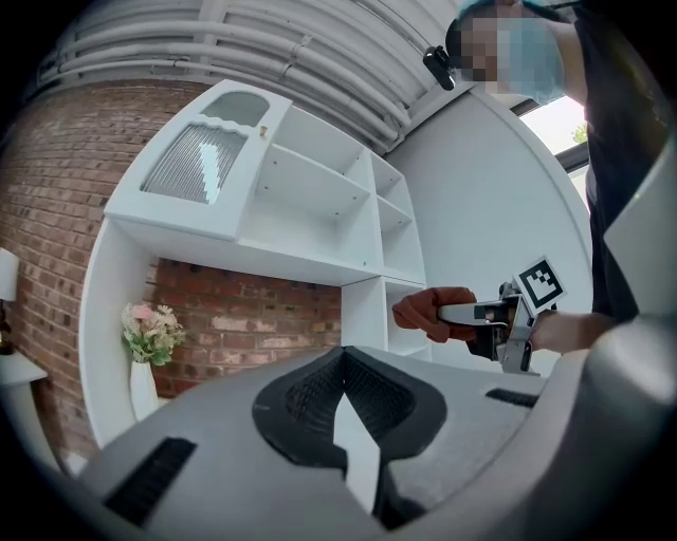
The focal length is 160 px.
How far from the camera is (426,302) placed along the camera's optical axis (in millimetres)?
237

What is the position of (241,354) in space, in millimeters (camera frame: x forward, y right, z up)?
(467, -343, -303)

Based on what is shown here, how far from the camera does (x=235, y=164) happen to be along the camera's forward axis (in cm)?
28.8

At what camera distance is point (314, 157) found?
28.45 inches

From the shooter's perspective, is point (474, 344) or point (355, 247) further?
point (355, 247)

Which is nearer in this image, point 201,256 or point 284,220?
point 201,256

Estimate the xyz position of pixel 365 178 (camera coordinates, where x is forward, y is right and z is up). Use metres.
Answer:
(0.634, 0.111, 0.393)

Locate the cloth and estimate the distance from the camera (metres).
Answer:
[428,314], 0.231 metres

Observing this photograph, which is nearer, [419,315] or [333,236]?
[419,315]

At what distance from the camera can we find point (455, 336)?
210 millimetres

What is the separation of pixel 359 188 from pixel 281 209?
32.0 centimetres

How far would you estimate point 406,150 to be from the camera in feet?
4.221

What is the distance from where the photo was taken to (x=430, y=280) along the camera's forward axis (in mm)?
980

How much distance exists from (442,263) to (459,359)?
59.0 cm

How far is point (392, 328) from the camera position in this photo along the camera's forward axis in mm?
726

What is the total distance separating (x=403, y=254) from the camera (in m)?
0.753

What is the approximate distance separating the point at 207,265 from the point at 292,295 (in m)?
0.329

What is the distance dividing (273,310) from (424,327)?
0.524 metres
